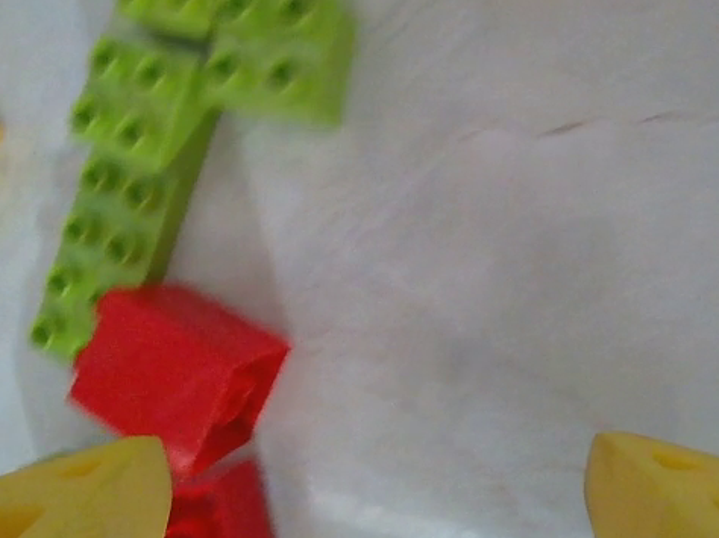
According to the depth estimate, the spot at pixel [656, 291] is 138 mm from the camera.
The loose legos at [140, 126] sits 153 mm from the camera.
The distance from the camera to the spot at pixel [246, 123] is 169 mm.
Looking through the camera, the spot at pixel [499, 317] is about 149 mm away.
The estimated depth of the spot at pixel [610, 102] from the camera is 140 mm.
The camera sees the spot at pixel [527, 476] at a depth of 147 mm.
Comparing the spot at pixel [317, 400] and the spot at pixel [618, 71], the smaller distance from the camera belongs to the spot at pixel [618, 71].
